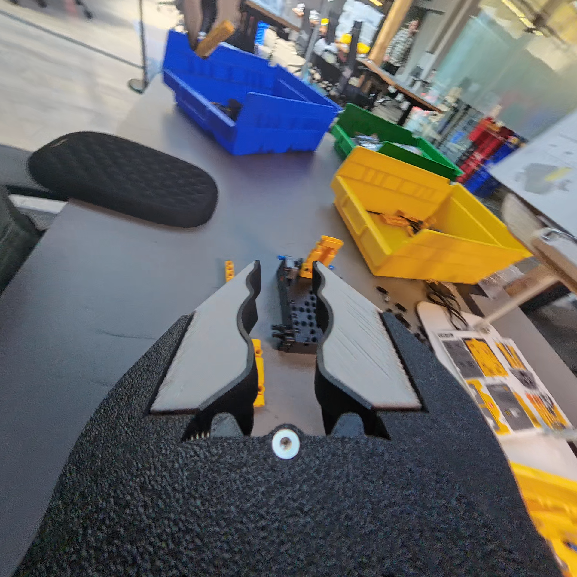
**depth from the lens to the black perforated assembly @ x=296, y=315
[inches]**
Approximately 9.4 in.

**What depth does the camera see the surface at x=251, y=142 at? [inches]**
Approximately 17.3 in.

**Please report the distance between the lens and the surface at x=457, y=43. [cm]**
Approximately 440.6 cm.

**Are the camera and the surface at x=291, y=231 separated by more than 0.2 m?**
Yes.

